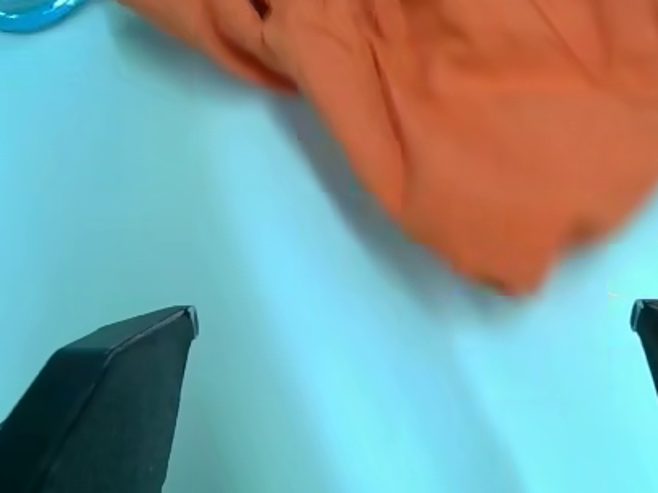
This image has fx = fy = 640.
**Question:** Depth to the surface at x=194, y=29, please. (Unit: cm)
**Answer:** ~22.8 centimeters

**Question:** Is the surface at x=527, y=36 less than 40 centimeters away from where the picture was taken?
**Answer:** Yep

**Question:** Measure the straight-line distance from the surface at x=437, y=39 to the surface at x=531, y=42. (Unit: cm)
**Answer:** ~3.2 centimeters

